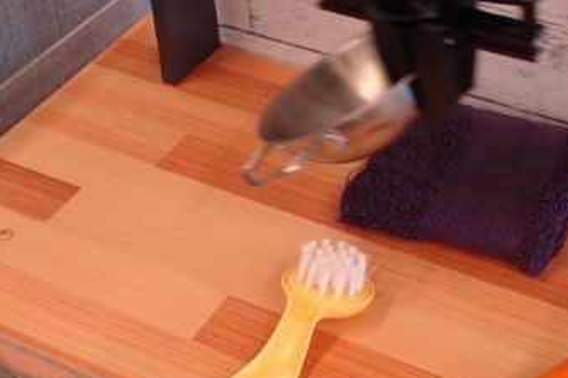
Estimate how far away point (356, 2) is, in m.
0.418
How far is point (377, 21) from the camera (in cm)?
40.5
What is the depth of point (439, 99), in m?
0.420
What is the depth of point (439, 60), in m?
0.401
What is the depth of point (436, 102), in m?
0.423
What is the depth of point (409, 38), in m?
0.417
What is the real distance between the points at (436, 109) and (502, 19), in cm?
5.0
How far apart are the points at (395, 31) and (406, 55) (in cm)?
1.5
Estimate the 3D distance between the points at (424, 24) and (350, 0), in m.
0.040
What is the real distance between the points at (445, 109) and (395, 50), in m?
0.032
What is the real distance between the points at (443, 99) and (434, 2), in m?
0.038
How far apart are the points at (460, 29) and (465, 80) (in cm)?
4.1
